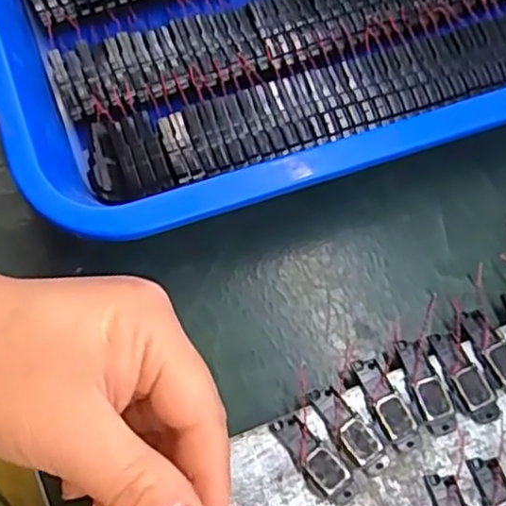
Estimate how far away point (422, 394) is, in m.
0.275
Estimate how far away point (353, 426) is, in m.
0.268
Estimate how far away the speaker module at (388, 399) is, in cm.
27.4
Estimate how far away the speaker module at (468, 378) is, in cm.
27.9
